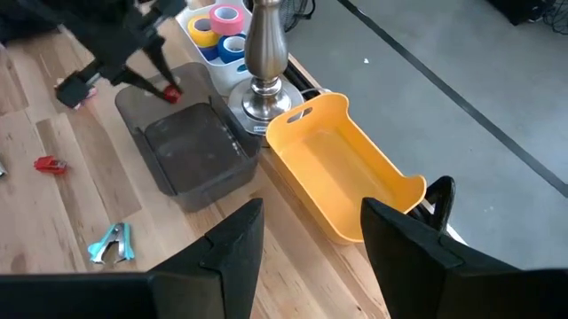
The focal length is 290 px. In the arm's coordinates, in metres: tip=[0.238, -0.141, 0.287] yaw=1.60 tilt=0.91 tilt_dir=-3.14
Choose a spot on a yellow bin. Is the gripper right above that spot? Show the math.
Yellow bin: pixel (342, 173)
Spot straight below the gripper: (288, 297)
Offset right in the image ≈ 0.082 m
Offset up in the image ≈ 0.179 m
Image right, in the arm's axes = (cos(yaw), sin(yaw)) = (cos(1.60), sin(1.60)) = (-0.029, 1.000)
Image up, in the arm's axes = (-sin(yaw), cos(yaw)) = (-1.000, -0.029)
Move = offset right · image right + offset up · image up = 0.082 · (-0.029, 1.000) + 0.179 · (-1.000, -0.029) = (-0.181, 0.077) m
New position = tip + move = (0.238, -0.141) + (-0.181, 0.077) = (0.057, -0.064) m
Distance to move = √((-0.181)² + 0.077²) = 0.197 m
Lined up (within 0.02 m)? 0.197 ≥ 0.02, so no
